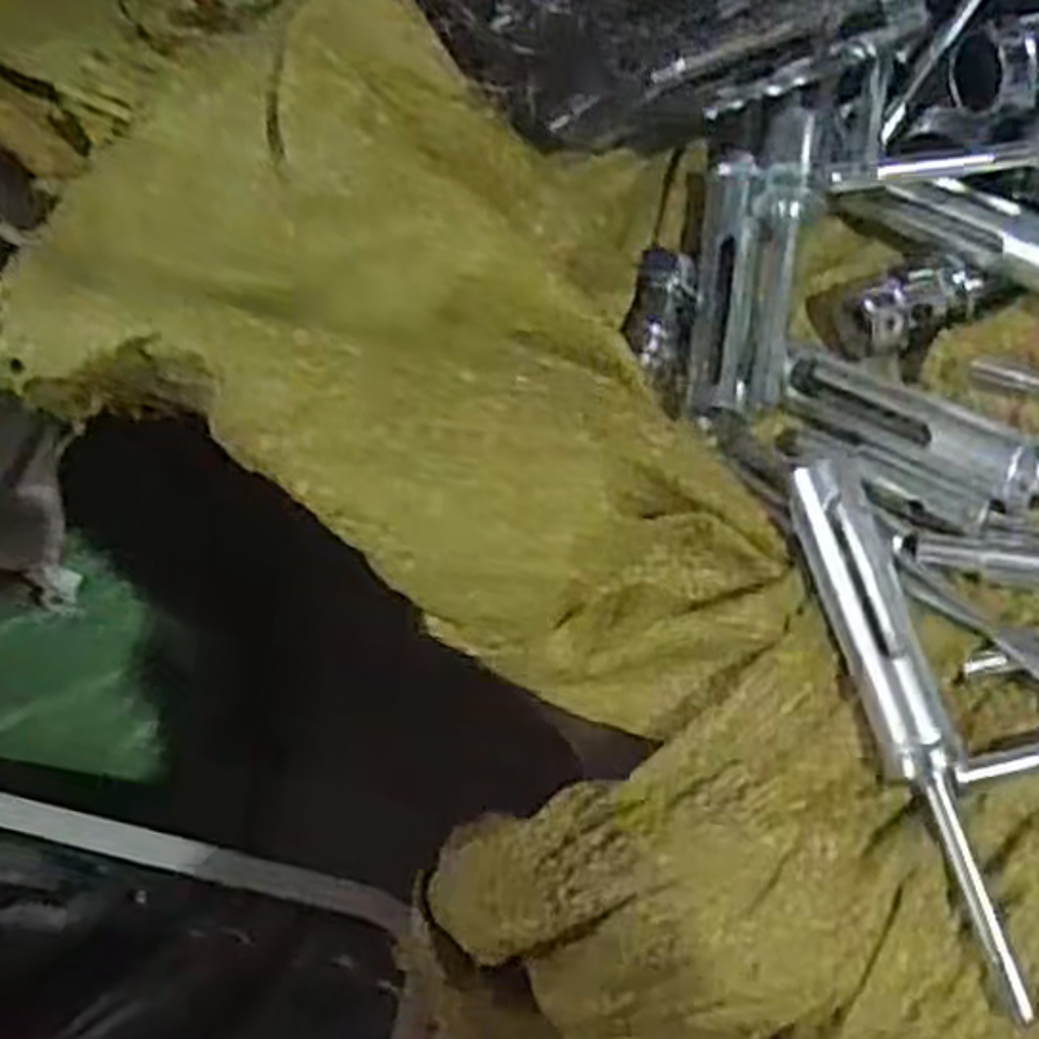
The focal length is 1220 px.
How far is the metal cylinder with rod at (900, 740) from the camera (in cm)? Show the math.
Edge pixels: (809, 460), (1027, 1023)
True size ≈ 13.8 cm
Size in pixels = √((1027 − 809)² + (1023 − 460)²) = 604 px
Depth = focal length × true size / size in pixels = 1220 × 13.8 / 604 = 27.9 cm
